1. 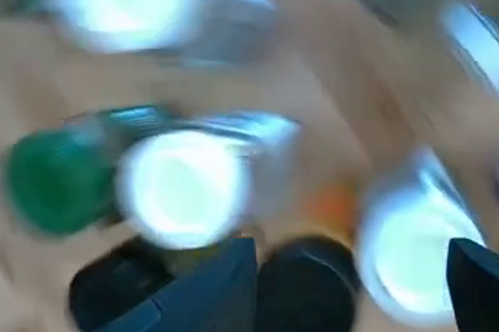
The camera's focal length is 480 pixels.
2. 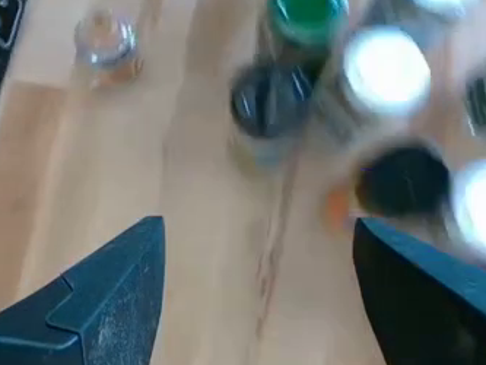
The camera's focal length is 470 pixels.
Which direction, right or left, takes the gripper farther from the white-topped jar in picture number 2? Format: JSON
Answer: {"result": "left"}
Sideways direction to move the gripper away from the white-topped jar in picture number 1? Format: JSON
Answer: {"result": "left"}
